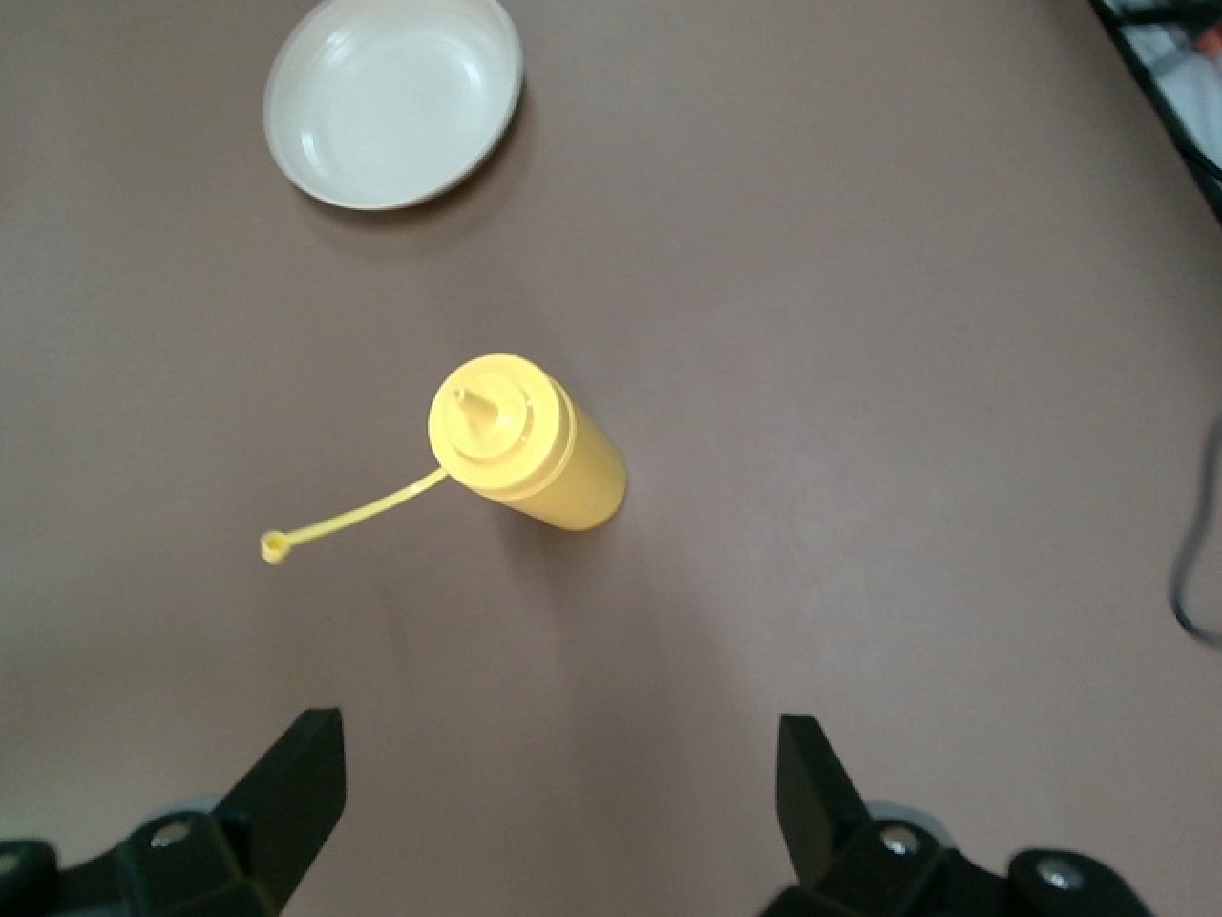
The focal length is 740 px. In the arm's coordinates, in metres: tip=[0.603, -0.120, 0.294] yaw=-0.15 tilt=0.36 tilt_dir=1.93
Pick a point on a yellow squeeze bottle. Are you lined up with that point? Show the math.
Yellow squeeze bottle: pixel (510, 438)
Spot straight below the gripper: (681, 650)
Error right in the picture: about -0.054 m
Error up in the picture: about 0.097 m
Picture right, in the arm's axes = (cos(yaw), sin(yaw)) = (cos(-0.15), sin(-0.15)) = (0.989, -0.149)
Picture up, in the arm's axes = (-sin(yaw), cos(yaw)) = (0.149, 0.989)
Move = error right * picture right + error up * picture up = -0.054 * (0.989, -0.149) + 0.097 * (0.149, 0.989) = (-0.039, 0.104) m
Target = tip + move = (0.603, -0.120) + (-0.039, 0.104) = (0.564, -0.016) m
Length of the move = sqrt((-0.039)^2 + 0.104^2) = 0.111 m
Lined up (within 0.02 m)? 0.111 >= 0.02, so no
